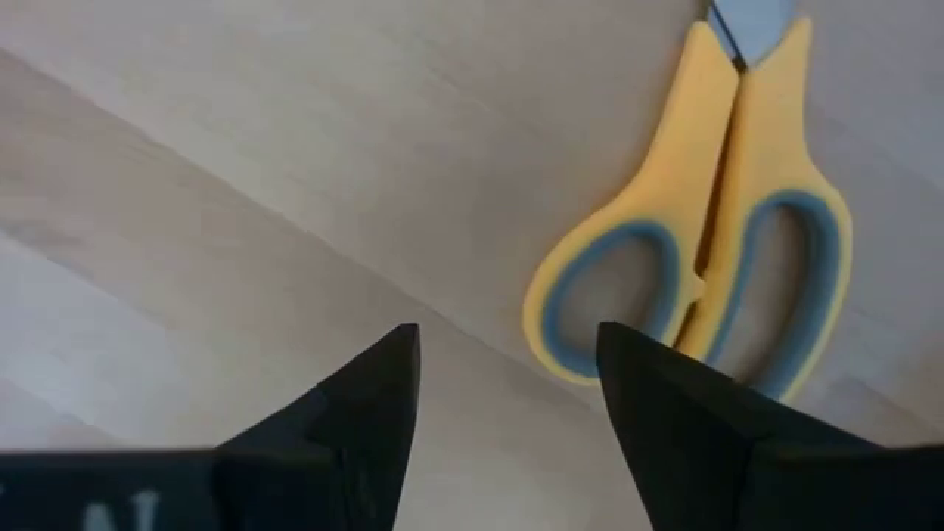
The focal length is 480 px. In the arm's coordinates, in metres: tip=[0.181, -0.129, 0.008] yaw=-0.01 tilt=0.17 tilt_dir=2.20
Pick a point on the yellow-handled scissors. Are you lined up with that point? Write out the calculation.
Yellow-handled scissors: at (724, 242)
Going straight down, the gripper lands at: (516, 319)
Error right in the picture: about 0.050 m
Error up in the picture: about 0.022 m
Picture right, in the arm's axes = (cos(yaw), sin(yaw)) = (cos(-0.01), sin(-0.01)) = (1.000, -0.010)
Picture up, in the arm's axes = (-sin(yaw), cos(yaw)) = (0.010, 1.000)
Move = error right * picture right + error up * picture up = 0.050 * (1.000, -0.010) + 0.022 * (0.010, 1.000) = (0.050, 0.021) m
New position = tip + move = (0.181, -0.129) + (0.050, 0.021) = (0.231, -0.108) m
Length of the move = sqrt(0.050^2 + 0.021^2) = 0.054 m
Lined up (within 0.02 m)? 0.054 >= 0.02, so no
